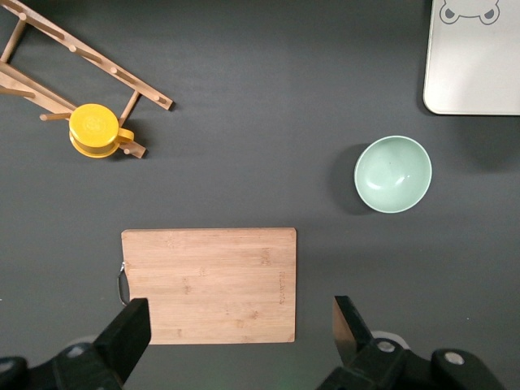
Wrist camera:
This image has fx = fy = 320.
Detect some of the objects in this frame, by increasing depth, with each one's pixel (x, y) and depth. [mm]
1. yellow mug: [96, 132], 465 mm
2. wooden mug rack: [13, 82], 475 mm
3. white plastic tray: [473, 66], 559 mm
4. mint green bowl: [393, 173], 581 mm
5. wooden cutting board: [201, 286], 612 mm

